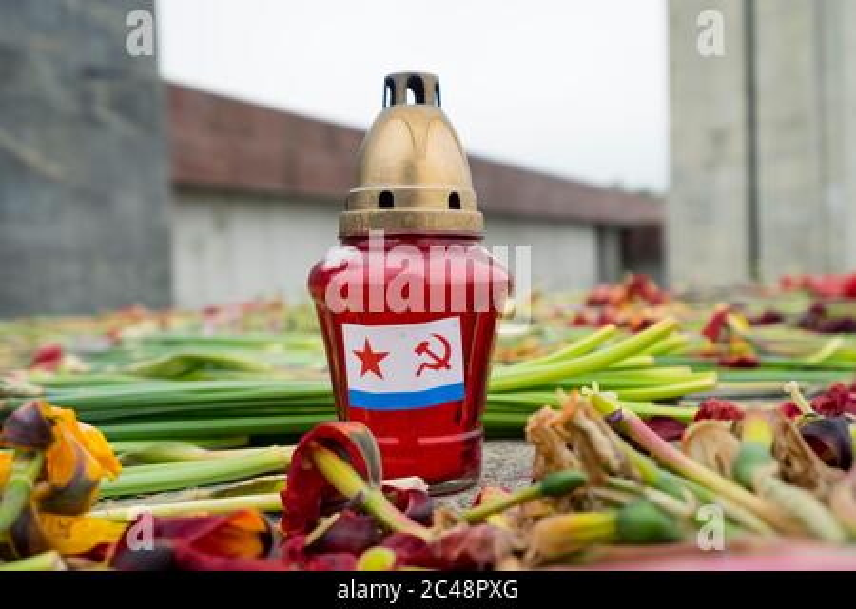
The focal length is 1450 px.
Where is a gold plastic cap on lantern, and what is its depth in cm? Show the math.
Pixel: (411, 168)
Opposite edges: (411, 233), (413, 73)
Span in pixels = √((413 - 411)² + (233 - 73)²) = 160 px
True span ≈ 7.6 cm
Depth = focal length × true span / span in pixels = 1450 × 7.6 / 160 = 68.9 cm
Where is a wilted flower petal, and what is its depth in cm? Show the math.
Pixel: (198, 543)
Opposite edges: (116, 547), (271, 541)
Span in pixels = √((271 - 116)² + (547 - 541)²) = 155 px
True span ≈ 6.0 cm
Depth = focal length × true span / span in pixels = 1450 × 6.0 / 155 = 56.1 cm
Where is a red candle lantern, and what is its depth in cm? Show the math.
Pixel: (411, 294)
Opposite edges: (404, 73), (438, 491)
Span in pixels = √((438 - 404)² + (491 - 73)²) = 419 px
True span ≈ 20.2 cm
Depth = focal length × true span / span in pixels = 1450 × 20.2 / 419 = 69.9 cm
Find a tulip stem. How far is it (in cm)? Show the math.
Pixel: (687, 463)
Opposite edges: (588, 394), (792, 530)
Span in pixels = √((792 - 588)² + (530 - 394)²) = 245 px
True span ≈ 10.0 cm
Depth = focal length × true span / span in pixels = 1450 × 10.0 / 245 = 59.2 cm
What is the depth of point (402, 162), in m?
0.688
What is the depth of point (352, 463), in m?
0.603
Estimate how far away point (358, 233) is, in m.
0.699
